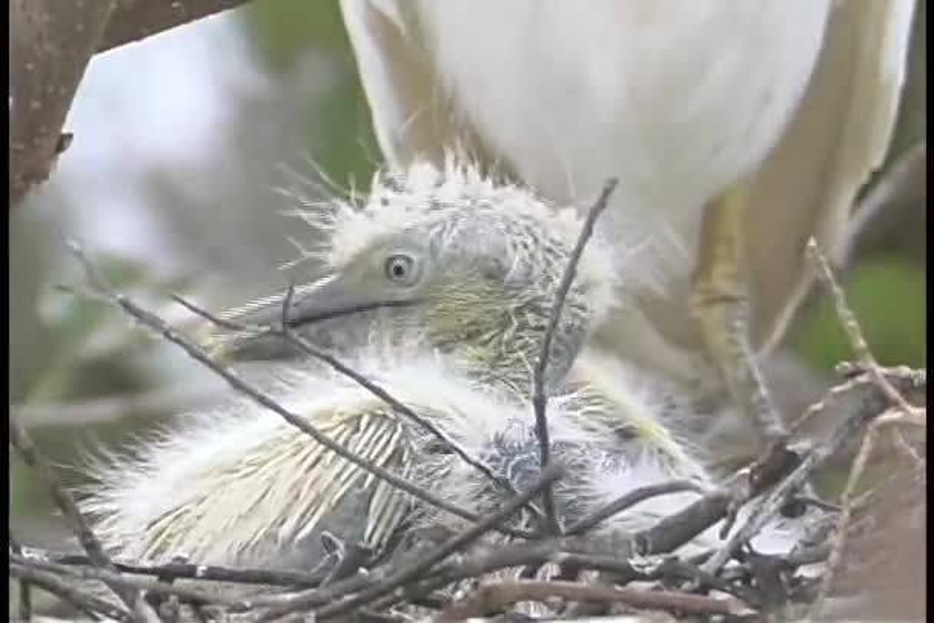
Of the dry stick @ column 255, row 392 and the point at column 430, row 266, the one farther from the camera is the point at column 430, row 266.
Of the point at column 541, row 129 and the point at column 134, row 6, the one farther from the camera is the point at column 541, row 129.
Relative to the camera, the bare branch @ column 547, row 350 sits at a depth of 29.0 inches.
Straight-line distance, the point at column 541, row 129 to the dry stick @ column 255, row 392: 13.8 inches.
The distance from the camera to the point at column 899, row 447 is 28.0 inches.
